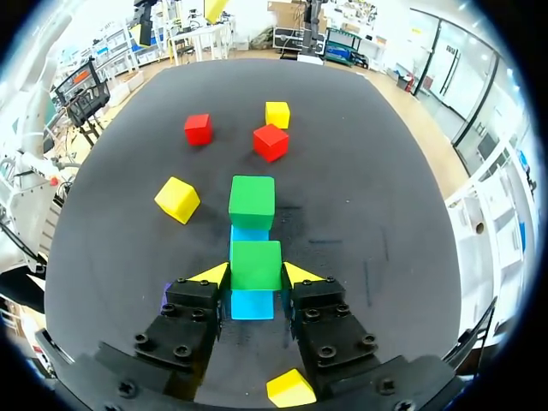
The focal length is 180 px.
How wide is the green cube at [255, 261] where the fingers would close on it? 0.03 m.
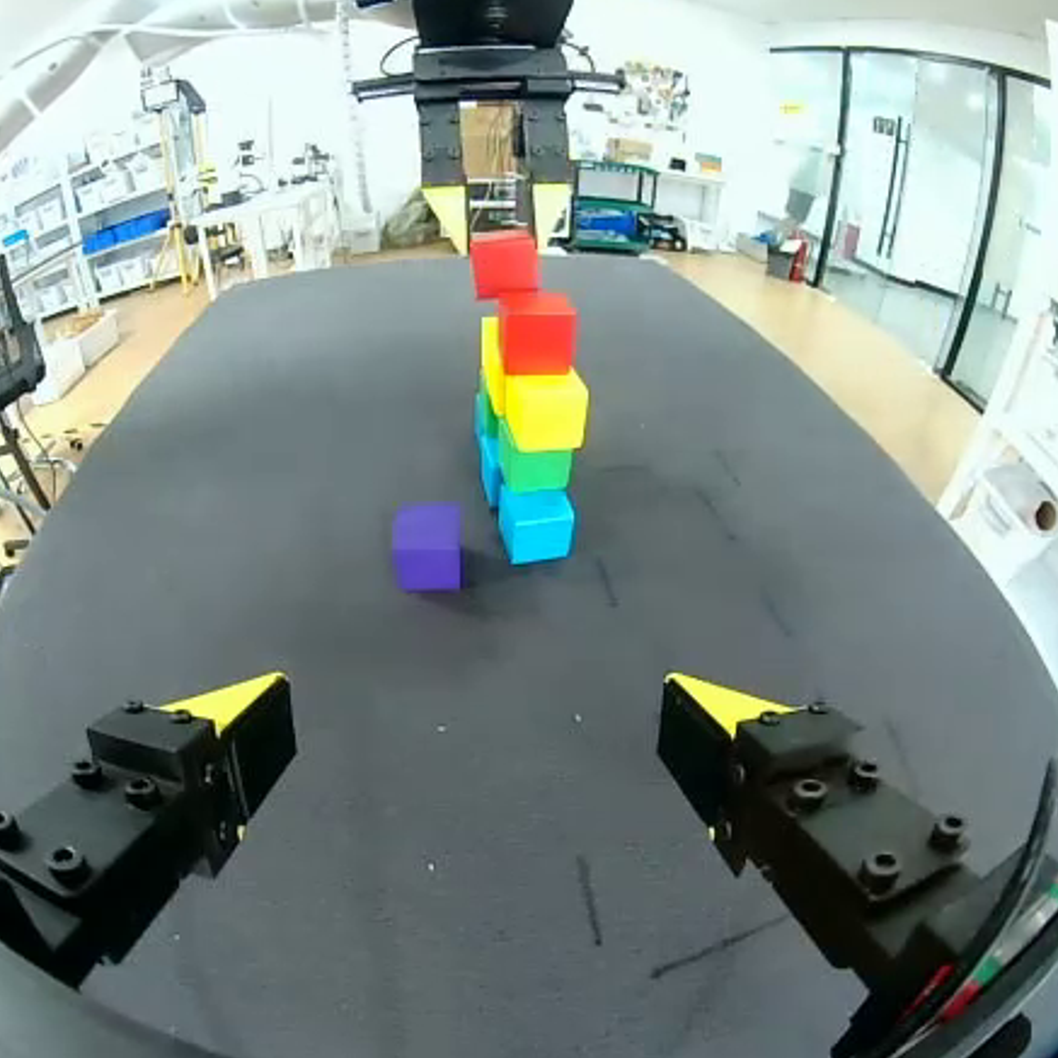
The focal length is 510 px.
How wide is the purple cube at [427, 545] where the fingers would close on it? 0.03 m.
